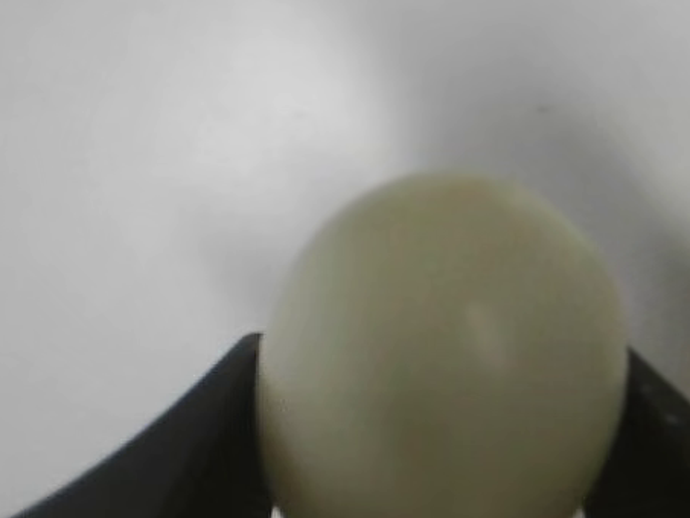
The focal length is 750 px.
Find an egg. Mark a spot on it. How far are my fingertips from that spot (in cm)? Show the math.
Where the fingertips would meet: at (426, 388), depth ≈ 12.0 cm
Egg: at (440, 380), depth ≈ 9.5 cm
Forward = object depth - fingertip depth = 9.5 - 12.0 = -2.5 cm
Right of the fingertips ≈ 0.1 cm
Down from the fingertips ≈ -0.8 cm
Total distance = √(forward² + right² + down²) = √((-2.5)² + 0.1² + (-0.8)²) = 2.6 cm
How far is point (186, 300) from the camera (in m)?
0.21
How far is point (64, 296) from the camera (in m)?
0.21
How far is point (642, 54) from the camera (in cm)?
22.0
